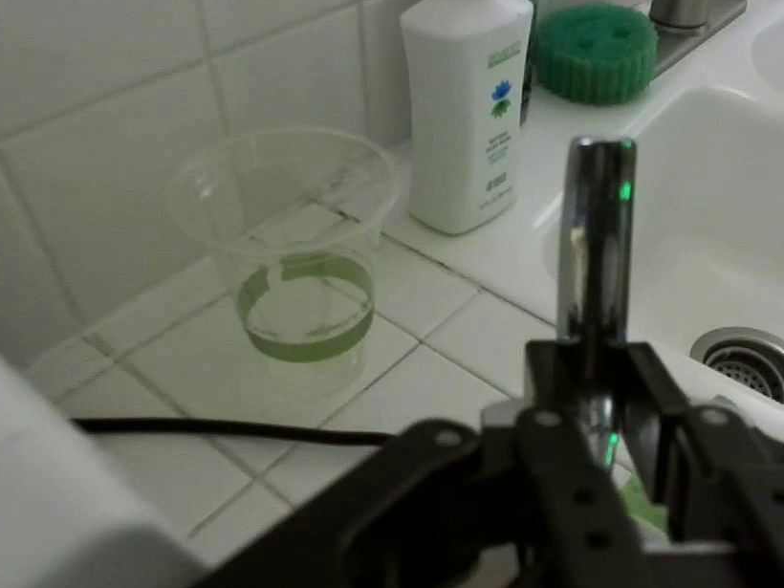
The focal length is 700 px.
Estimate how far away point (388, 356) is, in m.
0.379
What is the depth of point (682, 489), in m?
0.130
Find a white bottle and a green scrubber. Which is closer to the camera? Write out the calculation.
White bottle: pixel (468, 24), depth ≈ 36.3 cm
Green scrubber: pixel (597, 38), depth ≈ 57.8 cm
Depths: 36.3 < 57.8
Closer to the camera: white bottle
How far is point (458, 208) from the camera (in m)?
0.436
